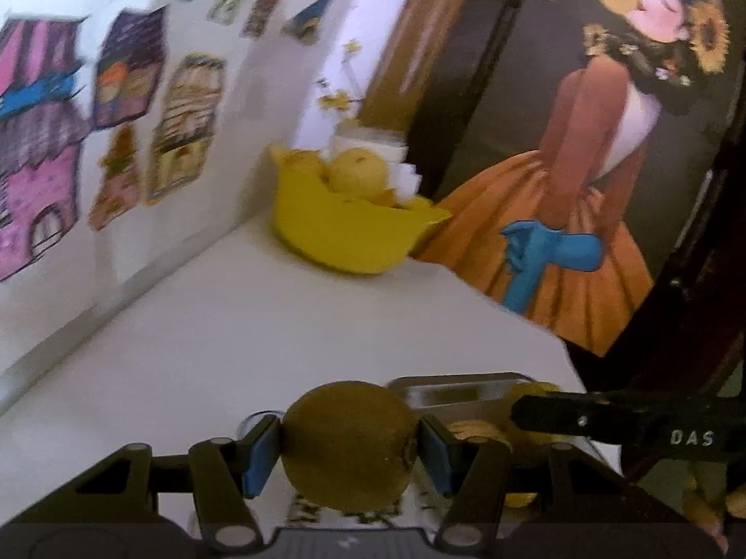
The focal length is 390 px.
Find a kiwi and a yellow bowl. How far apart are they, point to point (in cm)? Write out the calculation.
Kiwi: pixel (349, 445), depth: about 14.0 cm
Yellow bowl: pixel (344, 233), depth: about 37.7 cm
Gap across the image: about 13.9 cm
Depth gap = 37.7 - 14.0 = 23.7 cm
Straight-line distance = sqrt(gap across the image^2 + depth gap^2) = sqrt(13.9^2 + 23.7^2) = 27.5 cm
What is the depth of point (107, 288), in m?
0.201
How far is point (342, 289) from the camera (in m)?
0.403
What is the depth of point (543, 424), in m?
0.169
